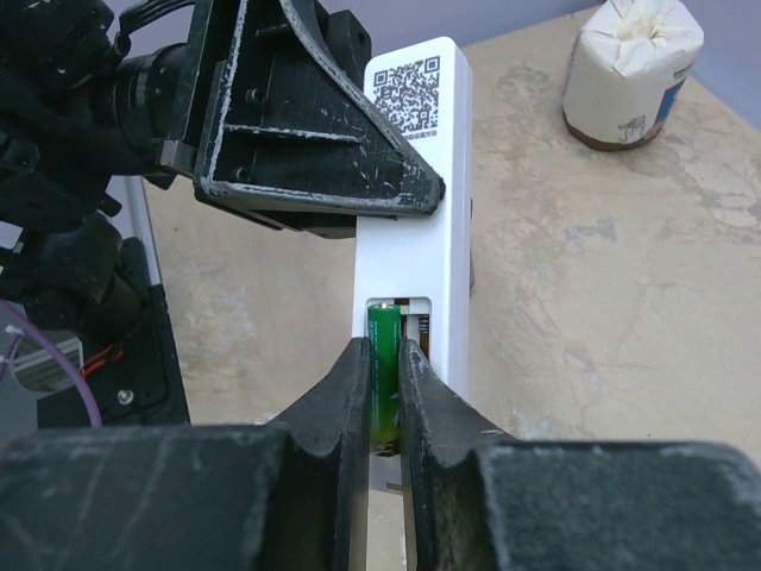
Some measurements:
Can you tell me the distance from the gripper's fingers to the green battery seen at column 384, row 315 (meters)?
Approximately 0.014 m

